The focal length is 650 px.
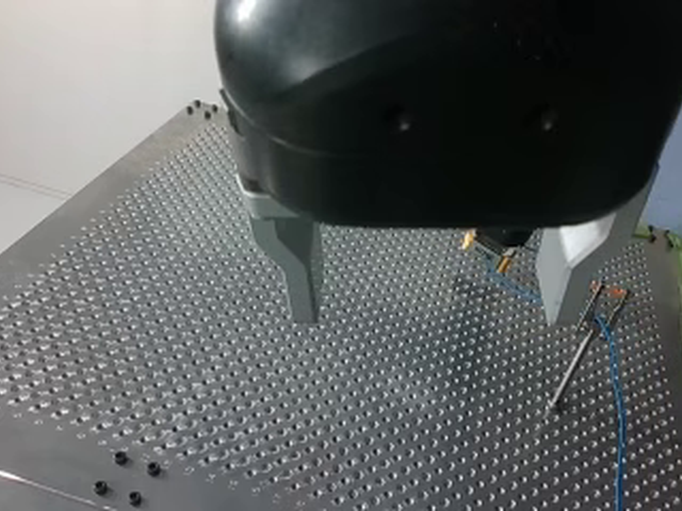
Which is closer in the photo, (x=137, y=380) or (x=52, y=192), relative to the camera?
(x=137, y=380)

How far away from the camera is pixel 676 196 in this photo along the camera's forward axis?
1.118 m

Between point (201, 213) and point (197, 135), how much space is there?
8.47 inches

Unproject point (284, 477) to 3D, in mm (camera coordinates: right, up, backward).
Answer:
(-49, -196, -569)

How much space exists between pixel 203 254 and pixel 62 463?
1.021 feet

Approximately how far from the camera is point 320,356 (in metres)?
0.692

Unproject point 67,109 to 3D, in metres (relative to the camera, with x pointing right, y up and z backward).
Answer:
(-0.724, 0.386, -1.795)

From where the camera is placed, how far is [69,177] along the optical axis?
193.1 cm

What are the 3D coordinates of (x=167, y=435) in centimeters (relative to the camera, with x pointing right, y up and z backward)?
(-15.5, -16.1, -58.9)

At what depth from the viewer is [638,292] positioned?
2.856 feet

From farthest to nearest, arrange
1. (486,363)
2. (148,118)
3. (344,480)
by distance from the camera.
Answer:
(148,118), (486,363), (344,480)

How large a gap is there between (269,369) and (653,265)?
60.6cm

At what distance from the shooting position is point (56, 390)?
61.2cm

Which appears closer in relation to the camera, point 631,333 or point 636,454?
point 636,454

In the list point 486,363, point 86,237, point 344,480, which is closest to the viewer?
point 344,480

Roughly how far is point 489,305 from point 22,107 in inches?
60.64

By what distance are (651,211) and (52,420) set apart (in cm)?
95.0

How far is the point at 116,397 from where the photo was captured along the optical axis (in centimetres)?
61.5

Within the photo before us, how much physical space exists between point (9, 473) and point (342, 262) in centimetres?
42.8

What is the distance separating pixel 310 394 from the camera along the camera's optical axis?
2.123 feet

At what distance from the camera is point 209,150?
1003mm

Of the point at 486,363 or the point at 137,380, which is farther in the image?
the point at 486,363

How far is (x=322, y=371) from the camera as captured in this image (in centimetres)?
67.5
